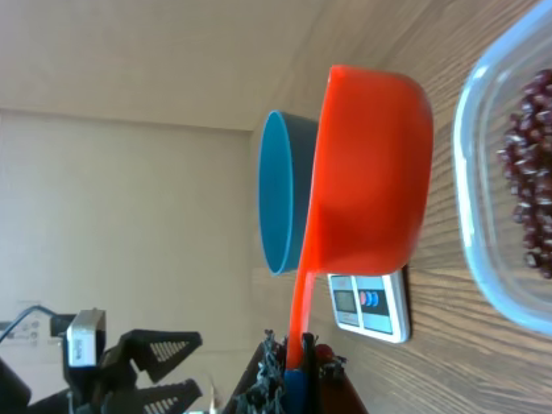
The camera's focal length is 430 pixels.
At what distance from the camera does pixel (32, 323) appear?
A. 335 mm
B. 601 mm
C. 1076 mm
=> C.
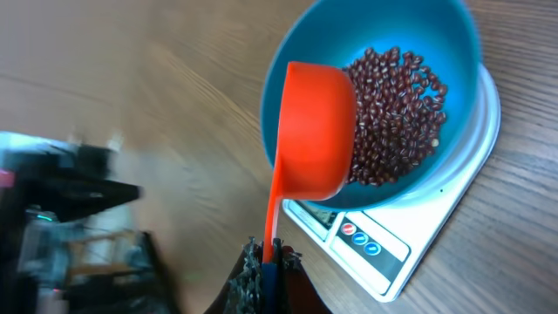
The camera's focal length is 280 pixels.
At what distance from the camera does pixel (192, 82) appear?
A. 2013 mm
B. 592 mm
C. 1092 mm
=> B.
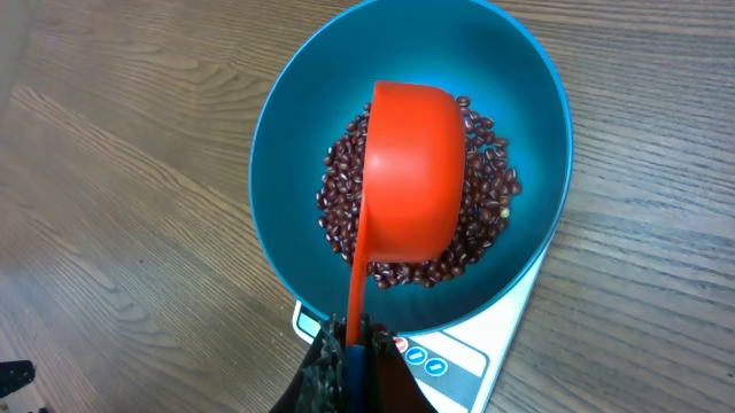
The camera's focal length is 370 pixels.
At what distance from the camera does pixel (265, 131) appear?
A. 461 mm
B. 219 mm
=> B.
